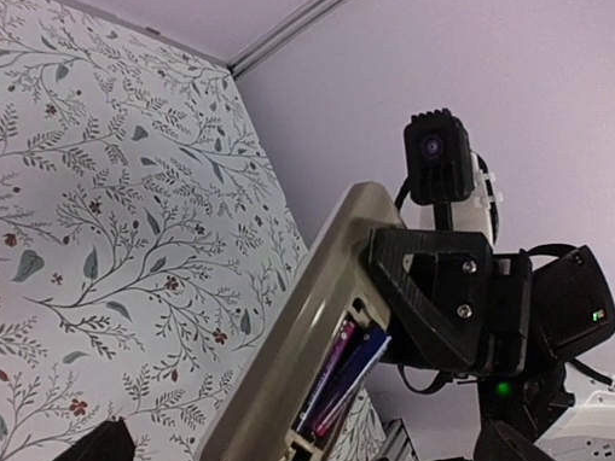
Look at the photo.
Measured from the camera, the spot at (504, 204) is fifty-eight centimetres away.
From where the picture was taken, the spot at (74, 83) is about thirty-eight centimetres away.
The spot at (74, 83) and the spot at (523, 99) are sixty-two centimetres apart.
The real-world distance between the spot at (48, 9) and the spot at (609, 238) is approximately eighty-two centimetres.
Straight-line distance, the spot at (307, 419) to the spot at (504, 204): fifty-six centimetres.
